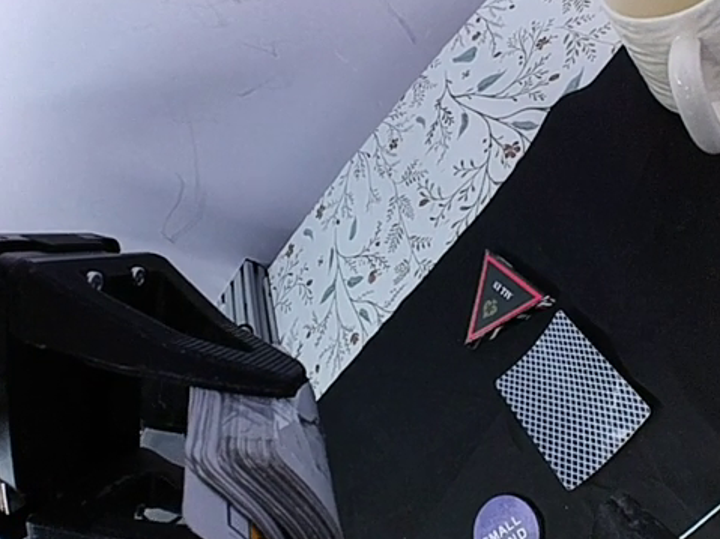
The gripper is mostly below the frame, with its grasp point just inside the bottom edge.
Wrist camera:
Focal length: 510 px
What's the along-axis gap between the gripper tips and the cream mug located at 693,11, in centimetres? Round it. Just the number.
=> 17
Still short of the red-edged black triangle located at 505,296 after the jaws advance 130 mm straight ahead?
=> yes
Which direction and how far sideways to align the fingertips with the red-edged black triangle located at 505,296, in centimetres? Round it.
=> 5 to the right
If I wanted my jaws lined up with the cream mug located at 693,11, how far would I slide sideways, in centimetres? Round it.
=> 13 to the right
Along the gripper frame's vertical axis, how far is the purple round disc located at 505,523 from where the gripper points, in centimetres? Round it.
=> 16 down
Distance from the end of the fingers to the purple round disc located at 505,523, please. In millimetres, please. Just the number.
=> 205
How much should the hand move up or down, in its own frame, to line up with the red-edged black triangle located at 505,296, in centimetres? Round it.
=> 7 down
